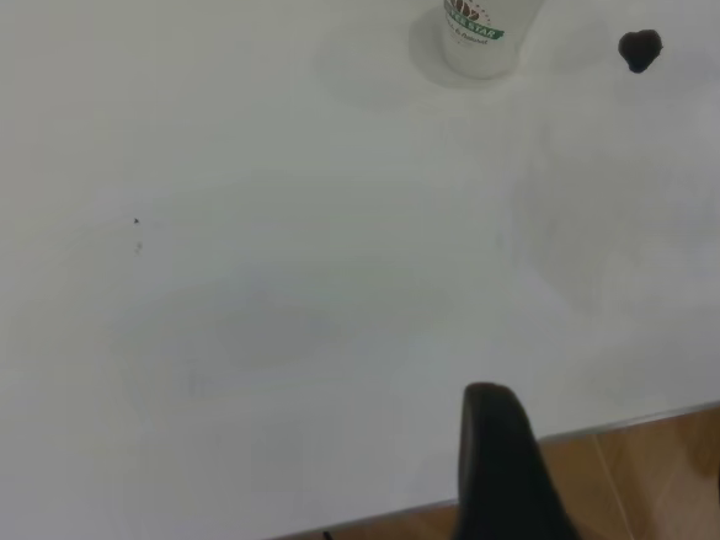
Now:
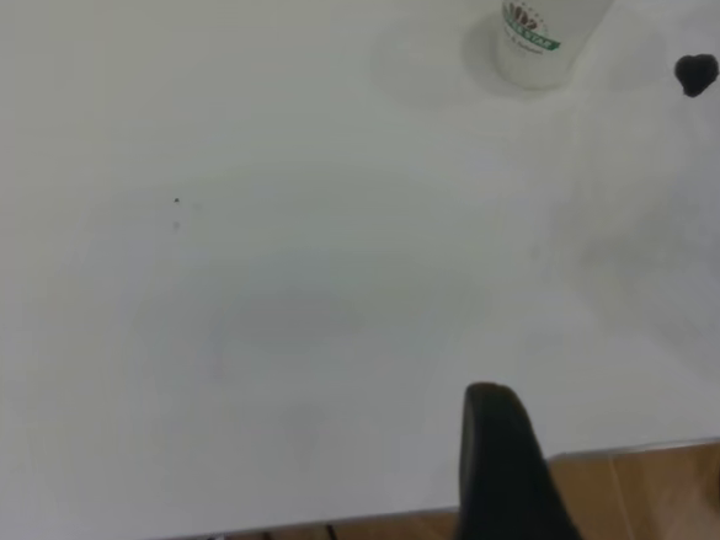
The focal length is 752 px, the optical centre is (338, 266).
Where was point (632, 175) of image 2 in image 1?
[586, 155]
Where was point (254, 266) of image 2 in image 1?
[221, 281]
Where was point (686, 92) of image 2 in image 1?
[631, 69]
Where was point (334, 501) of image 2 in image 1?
[325, 509]
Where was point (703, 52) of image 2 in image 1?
[644, 28]
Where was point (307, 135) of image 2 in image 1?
[262, 145]
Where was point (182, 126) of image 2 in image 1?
[135, 147]
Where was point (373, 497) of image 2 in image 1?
[364, 501]
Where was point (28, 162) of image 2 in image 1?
out of view
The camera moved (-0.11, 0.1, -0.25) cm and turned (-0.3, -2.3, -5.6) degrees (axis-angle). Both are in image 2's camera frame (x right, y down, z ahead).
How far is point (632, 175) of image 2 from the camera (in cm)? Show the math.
Match in image 1: (586, 155)
Lens distortion: small
With the camera's turn undone = (586, 155) rotated by (0.3, 2.3, 5.6) degrees = (630, 176)
Shift in x = 630 - 632 = -2 px, too small to triangulate
Depth ≈ 56.1 cm
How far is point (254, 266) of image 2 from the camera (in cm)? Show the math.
Match in image 1: (221, 281)
Lens distortion: small
With the camera's turn undone = (221, 281) rotated by (0.3, 2.3, 5.6) degrees = (251, 267)
Shift in x = 251 - 254 = -3 px, too small to triangulate
Depth ≈ 53.1 cm
